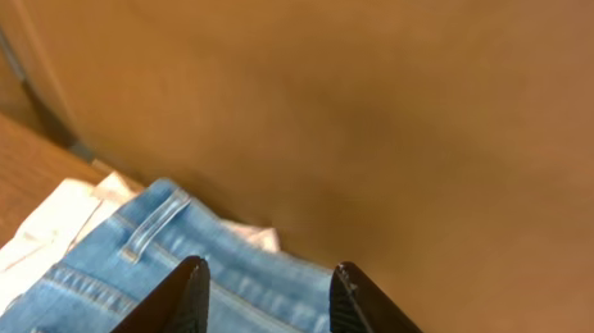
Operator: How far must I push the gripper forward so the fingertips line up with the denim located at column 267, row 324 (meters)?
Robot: around 0.090 meters
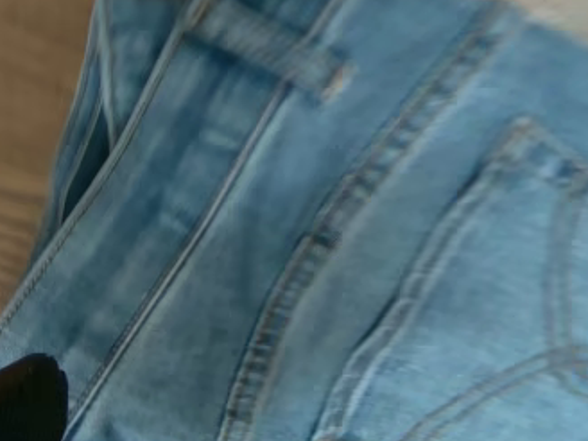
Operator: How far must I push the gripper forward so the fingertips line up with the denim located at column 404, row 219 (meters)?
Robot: around 0.104 meters
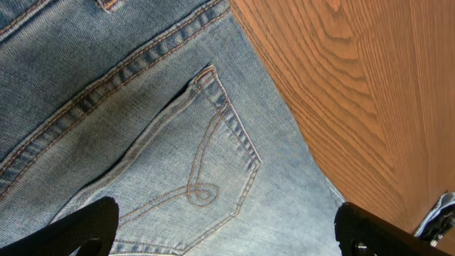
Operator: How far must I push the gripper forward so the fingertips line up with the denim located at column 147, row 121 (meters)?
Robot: around 0.073 meters
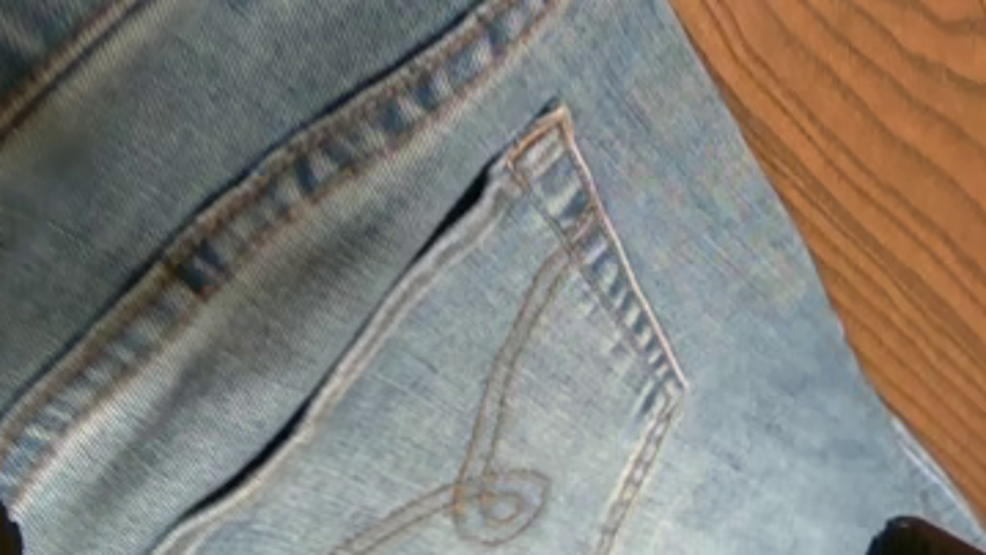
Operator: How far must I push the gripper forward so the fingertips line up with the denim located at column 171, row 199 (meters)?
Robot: around 0.070 meters
